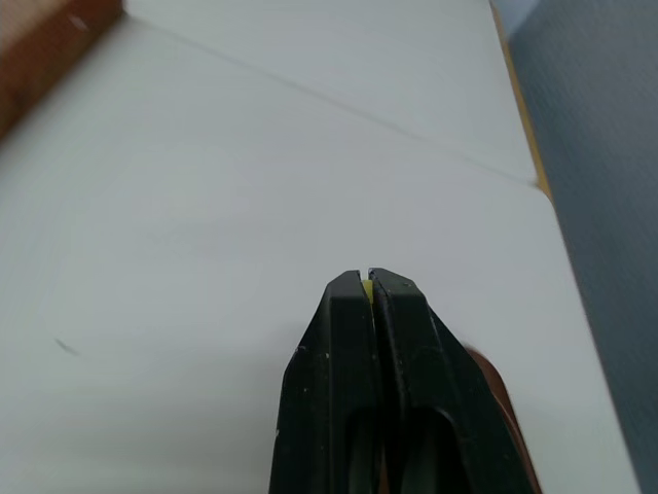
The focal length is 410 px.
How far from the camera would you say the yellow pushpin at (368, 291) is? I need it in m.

~0.083 m.

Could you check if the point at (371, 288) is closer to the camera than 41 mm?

No.

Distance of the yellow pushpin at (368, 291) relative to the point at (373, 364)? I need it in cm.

~2.2 cm.

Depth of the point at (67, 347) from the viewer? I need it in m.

~0.123 m.

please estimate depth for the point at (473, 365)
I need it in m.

~0.064 m.

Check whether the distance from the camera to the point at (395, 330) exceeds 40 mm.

Yes.

